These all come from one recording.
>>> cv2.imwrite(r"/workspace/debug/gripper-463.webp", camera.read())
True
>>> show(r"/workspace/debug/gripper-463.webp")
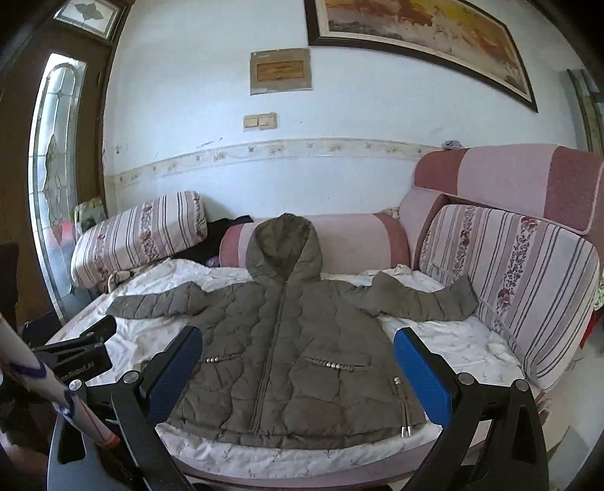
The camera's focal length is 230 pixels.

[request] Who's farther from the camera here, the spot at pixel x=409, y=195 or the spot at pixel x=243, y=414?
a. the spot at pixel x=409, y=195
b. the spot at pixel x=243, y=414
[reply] a
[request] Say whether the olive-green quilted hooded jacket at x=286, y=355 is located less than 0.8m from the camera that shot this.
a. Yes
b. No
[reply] a
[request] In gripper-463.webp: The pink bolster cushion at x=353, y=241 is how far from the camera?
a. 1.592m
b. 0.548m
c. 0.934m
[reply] c
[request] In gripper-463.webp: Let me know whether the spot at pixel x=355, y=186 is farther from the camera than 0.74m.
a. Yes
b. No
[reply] a
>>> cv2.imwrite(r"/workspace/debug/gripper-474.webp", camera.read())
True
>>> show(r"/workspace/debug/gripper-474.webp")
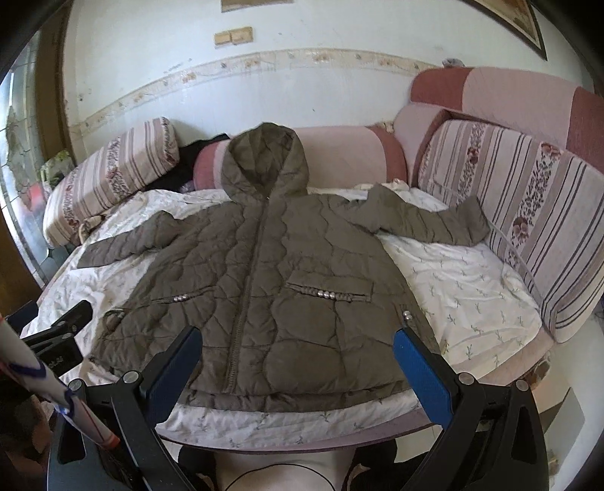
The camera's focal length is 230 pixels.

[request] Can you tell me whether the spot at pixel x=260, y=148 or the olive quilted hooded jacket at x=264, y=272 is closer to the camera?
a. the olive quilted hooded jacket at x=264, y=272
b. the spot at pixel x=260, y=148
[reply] a
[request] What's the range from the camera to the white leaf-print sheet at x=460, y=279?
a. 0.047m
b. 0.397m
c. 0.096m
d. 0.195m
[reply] b
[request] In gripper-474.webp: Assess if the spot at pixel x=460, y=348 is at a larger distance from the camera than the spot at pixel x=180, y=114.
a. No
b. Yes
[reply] a
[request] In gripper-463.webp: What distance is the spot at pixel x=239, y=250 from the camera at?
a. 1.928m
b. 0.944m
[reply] b
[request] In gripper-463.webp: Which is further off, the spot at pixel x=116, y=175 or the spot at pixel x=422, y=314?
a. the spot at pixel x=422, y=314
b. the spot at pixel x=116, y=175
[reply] b
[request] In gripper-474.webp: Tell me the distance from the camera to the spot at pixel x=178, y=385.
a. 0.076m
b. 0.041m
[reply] a
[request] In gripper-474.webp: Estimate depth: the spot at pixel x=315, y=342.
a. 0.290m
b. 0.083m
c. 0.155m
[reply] a
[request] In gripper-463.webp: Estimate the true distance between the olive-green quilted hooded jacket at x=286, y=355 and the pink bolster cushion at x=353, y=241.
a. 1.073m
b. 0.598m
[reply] b
